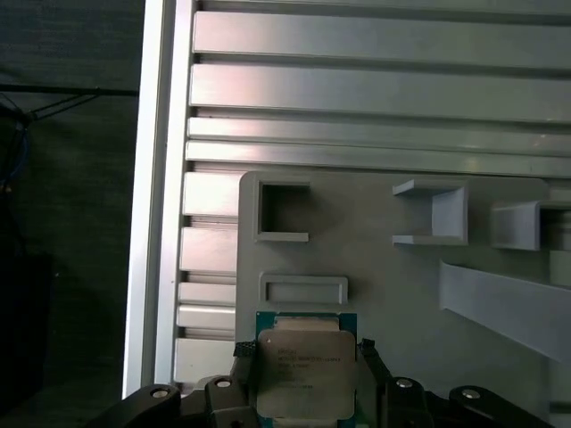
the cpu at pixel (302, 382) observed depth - 15 centimetres
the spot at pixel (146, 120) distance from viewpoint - 26 centimetres
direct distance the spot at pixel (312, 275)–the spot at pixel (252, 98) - 13 centimetres
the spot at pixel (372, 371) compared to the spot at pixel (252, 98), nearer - the spot at pixel (372, 371)
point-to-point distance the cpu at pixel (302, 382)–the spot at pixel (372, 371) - 4 centimetres
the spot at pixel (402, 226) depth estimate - 25 centimetres
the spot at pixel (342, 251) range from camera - 25 centimetres
